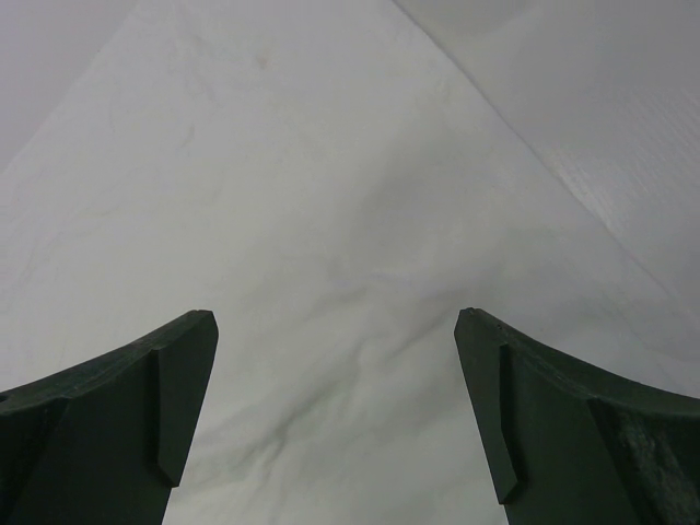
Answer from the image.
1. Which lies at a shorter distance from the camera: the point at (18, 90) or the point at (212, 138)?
The point at (212, 138)
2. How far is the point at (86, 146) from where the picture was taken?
34.0 centimeters
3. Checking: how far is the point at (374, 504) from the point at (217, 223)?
19.3 centimeters
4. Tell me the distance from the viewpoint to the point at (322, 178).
25.8 centimeters
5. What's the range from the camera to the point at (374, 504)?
22.7 centimeters
